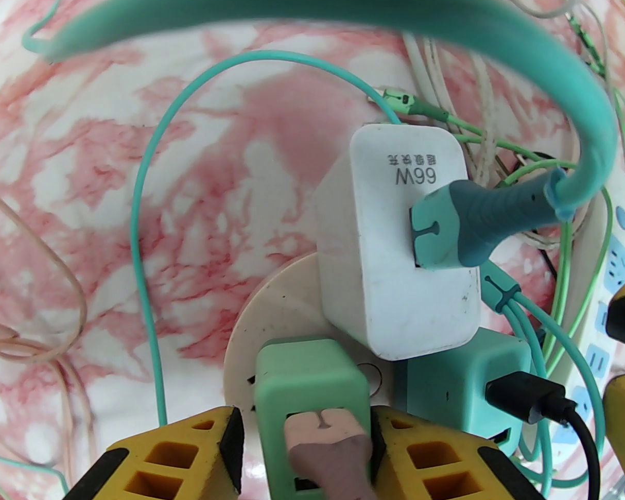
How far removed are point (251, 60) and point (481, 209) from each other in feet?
0.453

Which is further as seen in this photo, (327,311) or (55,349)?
(55,349)

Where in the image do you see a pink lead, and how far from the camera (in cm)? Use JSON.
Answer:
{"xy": [334, 442], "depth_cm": 5.9}

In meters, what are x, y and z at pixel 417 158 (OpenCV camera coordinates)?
(0.023, -0.020, 0.071)

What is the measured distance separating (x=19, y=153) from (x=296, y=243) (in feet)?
0.517

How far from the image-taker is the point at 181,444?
67 mm

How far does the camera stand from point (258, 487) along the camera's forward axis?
138mm

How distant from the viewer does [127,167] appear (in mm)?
136

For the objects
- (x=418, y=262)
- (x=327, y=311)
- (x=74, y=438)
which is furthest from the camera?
(x=74, y=438)

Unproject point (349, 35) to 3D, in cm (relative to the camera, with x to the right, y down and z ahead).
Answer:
(2.0, -11.2, 15.4)

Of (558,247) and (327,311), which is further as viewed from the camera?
(558,247)

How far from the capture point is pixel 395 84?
0.513ft

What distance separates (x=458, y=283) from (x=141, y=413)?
14.3 cm

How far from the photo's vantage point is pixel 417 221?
0.222ft

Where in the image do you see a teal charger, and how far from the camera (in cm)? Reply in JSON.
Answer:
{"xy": [453, 376], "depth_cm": 8.0}

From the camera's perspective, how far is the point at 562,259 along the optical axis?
5.56 inches

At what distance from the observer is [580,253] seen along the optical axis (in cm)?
14.4

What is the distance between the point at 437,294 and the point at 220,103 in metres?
0.125

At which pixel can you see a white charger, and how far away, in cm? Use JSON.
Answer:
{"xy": [406, 293], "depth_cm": 6.9}

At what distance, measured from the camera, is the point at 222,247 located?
0.141 m

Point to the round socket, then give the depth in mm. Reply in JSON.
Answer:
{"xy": [268, 314], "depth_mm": 112}
